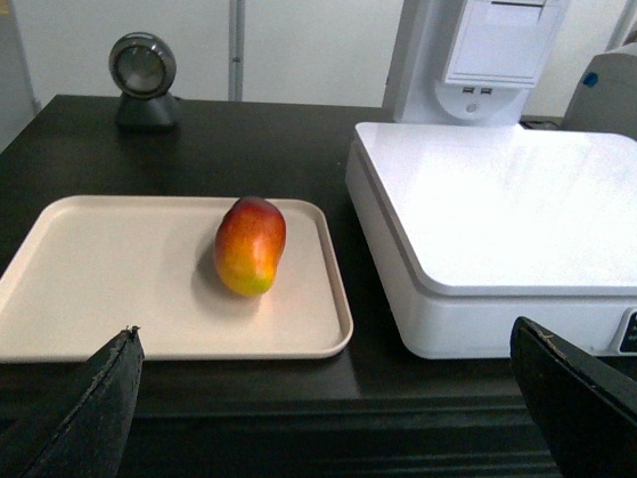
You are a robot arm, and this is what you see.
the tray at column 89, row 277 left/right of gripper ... left
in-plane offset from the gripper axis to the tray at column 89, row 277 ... left by 7.3 inches; down by 7.2 inches
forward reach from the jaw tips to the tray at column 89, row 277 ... 10.5 inches
